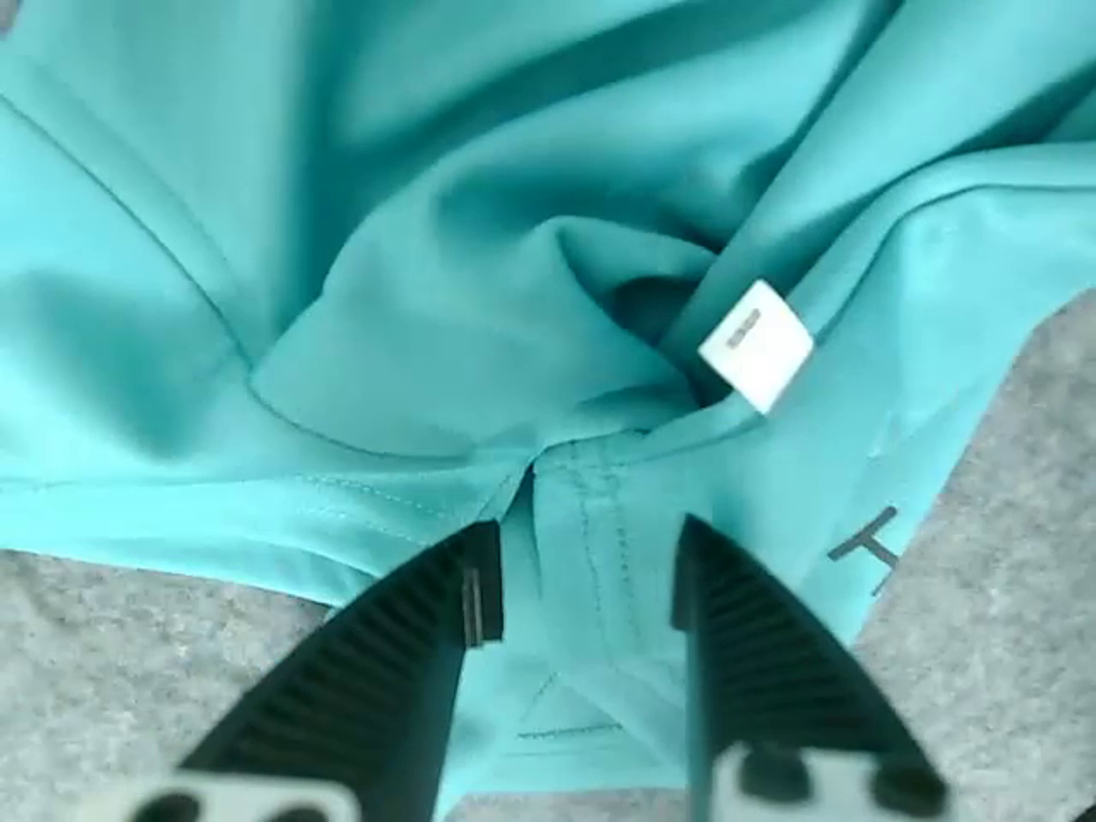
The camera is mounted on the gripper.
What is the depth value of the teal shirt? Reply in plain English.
It's 128 millimeters away.
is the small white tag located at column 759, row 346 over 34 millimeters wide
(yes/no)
no
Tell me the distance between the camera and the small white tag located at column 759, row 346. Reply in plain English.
Approximately 123 millimeters.
